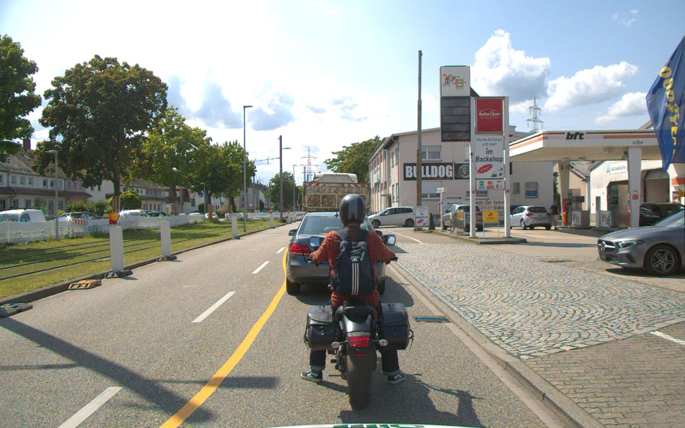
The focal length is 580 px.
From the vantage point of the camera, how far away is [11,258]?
20.8m

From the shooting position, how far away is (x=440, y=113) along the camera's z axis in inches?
1013

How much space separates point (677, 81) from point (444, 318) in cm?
1230

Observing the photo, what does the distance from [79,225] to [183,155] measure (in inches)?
943

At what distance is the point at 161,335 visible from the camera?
7056 mm

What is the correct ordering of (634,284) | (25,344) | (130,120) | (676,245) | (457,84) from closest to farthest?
(25,344) < (634,284) < (676,245) < (457,84) < (130,120)

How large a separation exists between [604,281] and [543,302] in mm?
2789

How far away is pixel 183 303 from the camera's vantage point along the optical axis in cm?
958

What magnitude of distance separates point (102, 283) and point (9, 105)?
16.1 meters

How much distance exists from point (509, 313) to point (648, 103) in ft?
37.2

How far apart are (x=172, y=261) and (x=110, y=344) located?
11433mm

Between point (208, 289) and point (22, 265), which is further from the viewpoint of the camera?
point (22, 265)

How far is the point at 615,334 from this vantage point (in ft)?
22.2

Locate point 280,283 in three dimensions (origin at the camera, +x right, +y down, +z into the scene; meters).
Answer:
(-1.41, 1.45, 12.10)

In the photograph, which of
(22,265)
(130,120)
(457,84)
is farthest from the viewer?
(130,120)

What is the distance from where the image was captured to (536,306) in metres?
8.82

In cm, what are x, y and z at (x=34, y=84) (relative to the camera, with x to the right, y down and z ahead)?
(-1435, -549, 2634)

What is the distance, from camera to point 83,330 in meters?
7.71

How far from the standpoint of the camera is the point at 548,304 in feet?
29.0

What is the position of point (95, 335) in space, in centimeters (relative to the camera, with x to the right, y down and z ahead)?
(-321, 152, 732)

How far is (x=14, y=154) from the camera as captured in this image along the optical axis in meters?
27.1

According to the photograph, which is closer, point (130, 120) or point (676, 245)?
point (676, 245)

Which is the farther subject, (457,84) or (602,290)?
(457,84)
